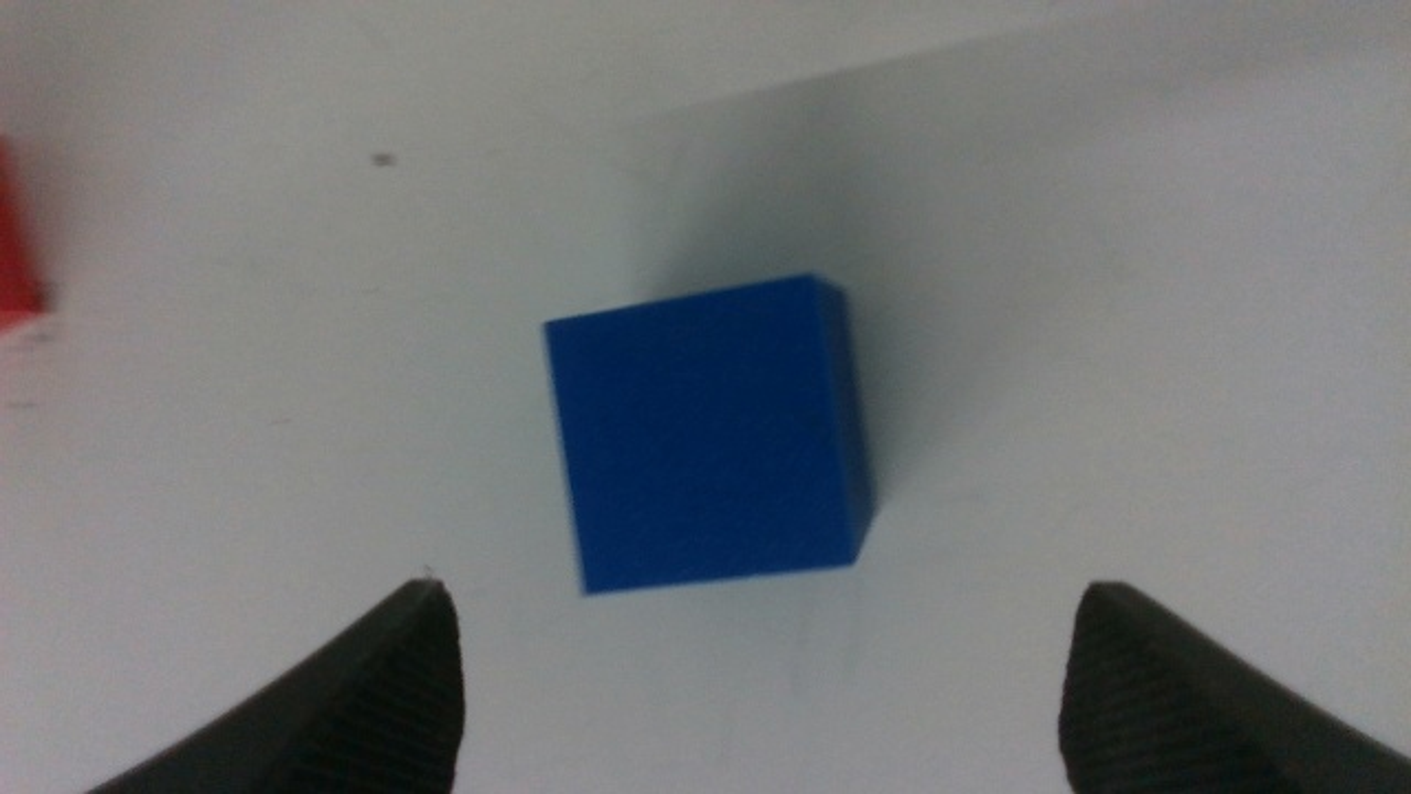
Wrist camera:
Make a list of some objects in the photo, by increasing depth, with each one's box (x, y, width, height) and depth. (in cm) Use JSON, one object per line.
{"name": "blue cube", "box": [545, 276, 328, 317], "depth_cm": 17.9}
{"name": "red block", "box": [0, 139, 44, 192], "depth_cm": 26.4}

